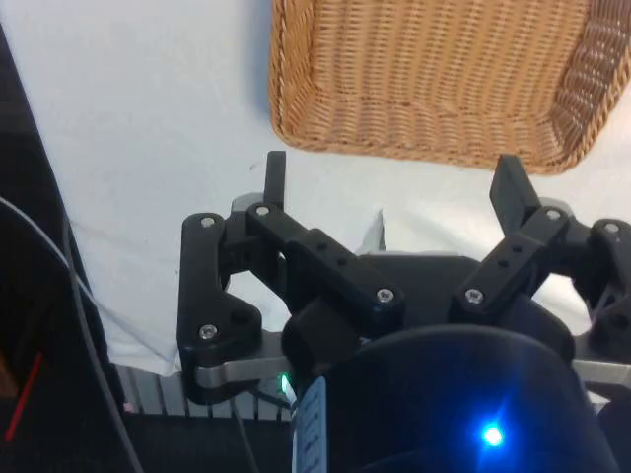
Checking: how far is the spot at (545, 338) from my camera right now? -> It's roughly 13.1 centimeters from the lens.
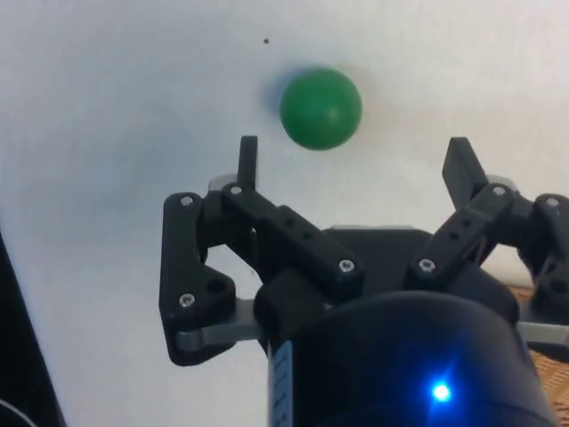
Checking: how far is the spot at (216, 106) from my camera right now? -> It's roughly 32.5 centimeters from the lens.
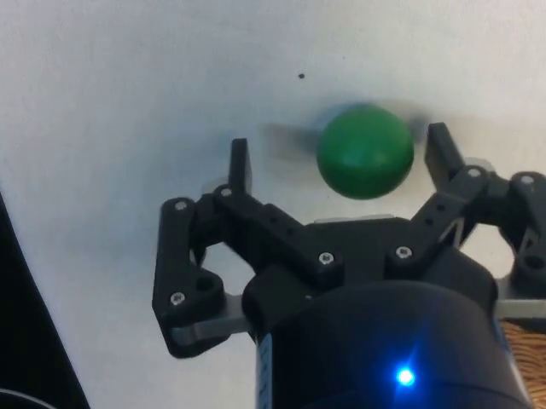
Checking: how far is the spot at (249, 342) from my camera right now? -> It's roughly 40.5 centimeters from the lens.
